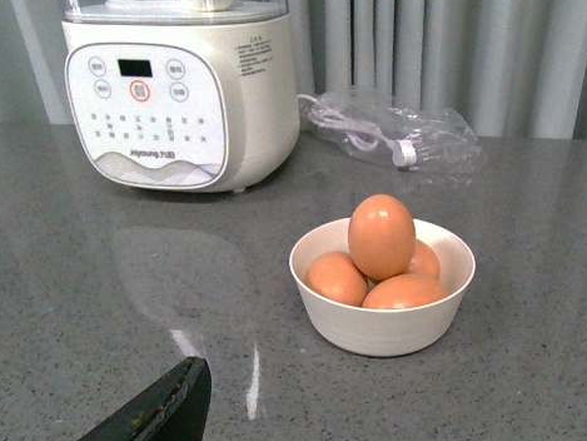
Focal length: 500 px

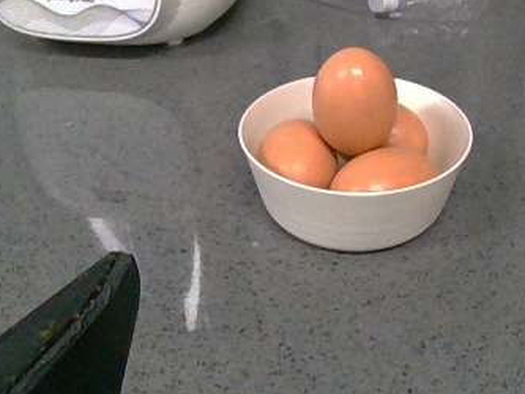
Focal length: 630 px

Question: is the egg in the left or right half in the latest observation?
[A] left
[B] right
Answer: B

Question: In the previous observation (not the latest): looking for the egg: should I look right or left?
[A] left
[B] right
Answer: B

